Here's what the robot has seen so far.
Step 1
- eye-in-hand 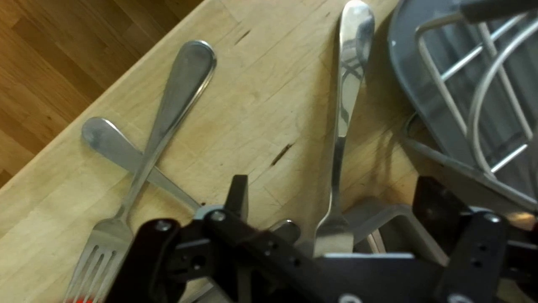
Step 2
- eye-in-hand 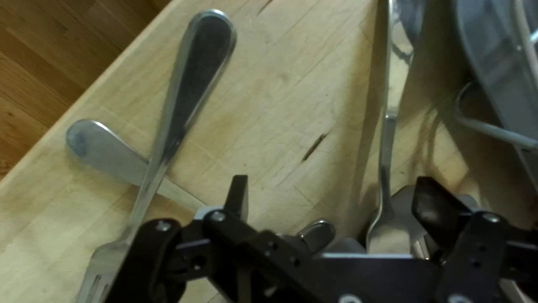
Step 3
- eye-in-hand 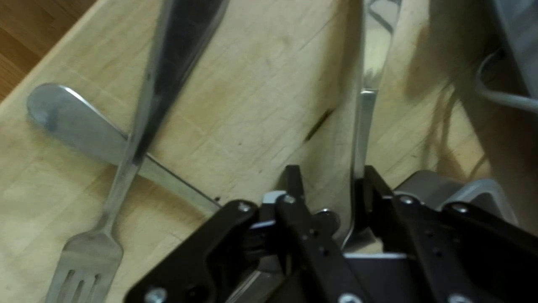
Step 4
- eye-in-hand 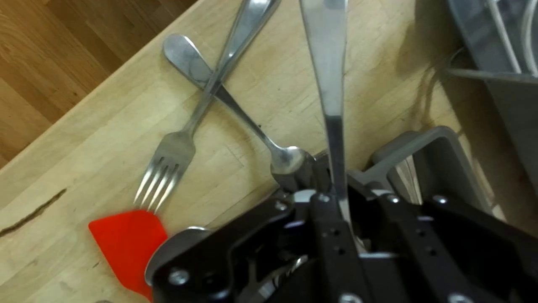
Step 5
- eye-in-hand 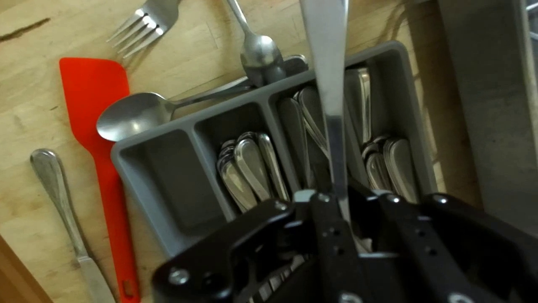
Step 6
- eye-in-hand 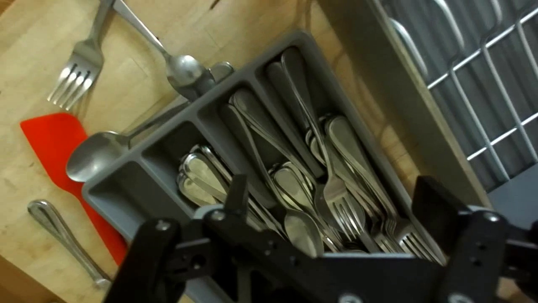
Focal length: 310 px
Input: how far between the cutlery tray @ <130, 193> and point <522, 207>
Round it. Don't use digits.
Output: thirty-eight centimetres
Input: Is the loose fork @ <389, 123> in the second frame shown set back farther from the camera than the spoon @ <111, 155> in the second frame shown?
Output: yes
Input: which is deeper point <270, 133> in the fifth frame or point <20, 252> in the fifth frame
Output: point <20, 252> in the fifth frame
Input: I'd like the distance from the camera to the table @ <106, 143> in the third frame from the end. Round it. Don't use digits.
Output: twenty-three centimetres
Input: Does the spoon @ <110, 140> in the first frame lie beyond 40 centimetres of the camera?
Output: no
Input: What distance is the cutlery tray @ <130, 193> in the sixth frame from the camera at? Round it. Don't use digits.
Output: thirty-three centimetres
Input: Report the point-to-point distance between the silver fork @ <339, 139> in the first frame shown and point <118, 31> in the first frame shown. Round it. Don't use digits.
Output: ninety-nine centimetres
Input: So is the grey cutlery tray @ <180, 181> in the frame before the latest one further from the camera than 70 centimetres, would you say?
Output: no
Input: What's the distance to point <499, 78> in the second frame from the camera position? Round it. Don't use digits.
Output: sixteen centimetres
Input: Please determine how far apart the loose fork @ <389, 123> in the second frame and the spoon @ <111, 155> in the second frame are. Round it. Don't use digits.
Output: sixteen centimetres
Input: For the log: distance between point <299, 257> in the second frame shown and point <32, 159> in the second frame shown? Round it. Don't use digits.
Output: fourteen centimetres
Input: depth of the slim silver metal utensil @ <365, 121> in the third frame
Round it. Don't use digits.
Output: sixteen centimetres
